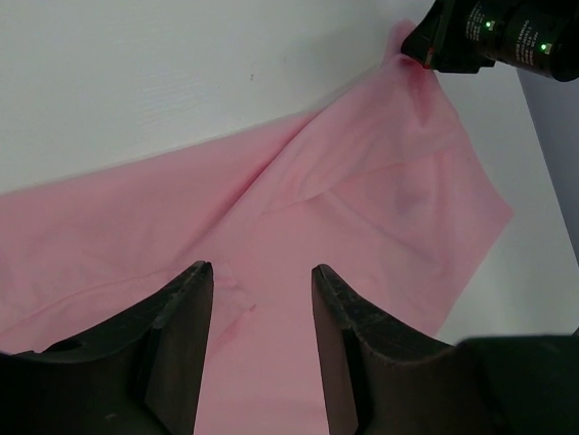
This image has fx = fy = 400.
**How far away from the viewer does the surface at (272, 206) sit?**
0.361m

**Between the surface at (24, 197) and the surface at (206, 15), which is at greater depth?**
The surface at (206, 15)

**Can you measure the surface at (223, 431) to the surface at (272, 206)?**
0.191m

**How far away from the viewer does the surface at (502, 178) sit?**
0.565m

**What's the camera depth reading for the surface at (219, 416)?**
0.320m

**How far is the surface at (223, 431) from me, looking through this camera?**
0.320m

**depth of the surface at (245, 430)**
0.331m

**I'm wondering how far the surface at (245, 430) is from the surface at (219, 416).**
0.028m

